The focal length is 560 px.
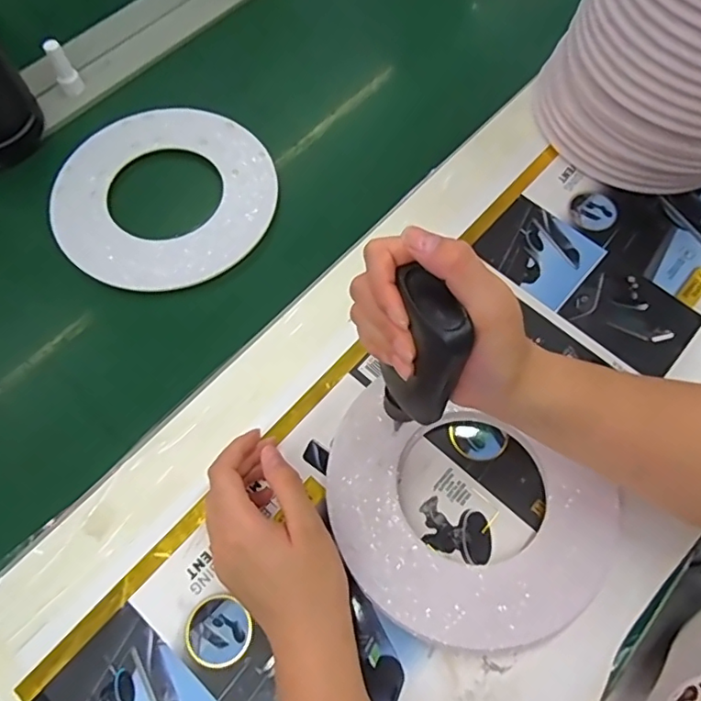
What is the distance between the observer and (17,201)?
517 millimetres

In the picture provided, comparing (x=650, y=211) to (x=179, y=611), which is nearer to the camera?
(x=179, y=611)

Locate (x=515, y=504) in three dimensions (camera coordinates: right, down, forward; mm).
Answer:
(117, 109, 395)

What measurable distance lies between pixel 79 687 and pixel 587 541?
34.0 cm

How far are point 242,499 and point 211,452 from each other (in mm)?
94

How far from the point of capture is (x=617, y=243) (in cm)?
47.7

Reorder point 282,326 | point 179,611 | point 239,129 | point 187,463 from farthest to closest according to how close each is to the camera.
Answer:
point 239,129 > point 282,326 > point 187,463 > point 179,611

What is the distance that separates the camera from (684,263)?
47.1cm

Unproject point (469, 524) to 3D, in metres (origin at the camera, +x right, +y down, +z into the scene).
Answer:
(0.083, 0.121, 0.388)

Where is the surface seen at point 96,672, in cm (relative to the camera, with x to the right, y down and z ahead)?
(-15.9, 20.1, 34.8)

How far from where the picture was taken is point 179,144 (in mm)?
521

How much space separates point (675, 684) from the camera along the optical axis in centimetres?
27.6

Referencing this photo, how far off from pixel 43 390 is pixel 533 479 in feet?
1.25

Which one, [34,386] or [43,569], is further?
[34,386]

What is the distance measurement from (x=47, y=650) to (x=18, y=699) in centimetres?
2.9

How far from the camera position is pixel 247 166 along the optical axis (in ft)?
1.67

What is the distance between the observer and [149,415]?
48.2cm

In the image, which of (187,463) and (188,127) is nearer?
(187,463)

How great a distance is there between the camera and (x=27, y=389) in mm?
436

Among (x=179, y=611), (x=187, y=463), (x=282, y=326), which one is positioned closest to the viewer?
(x=179, y=611)

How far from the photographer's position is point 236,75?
64.1 cm

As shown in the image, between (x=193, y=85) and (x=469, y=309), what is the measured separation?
50.7 cm

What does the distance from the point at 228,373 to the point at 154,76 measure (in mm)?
360
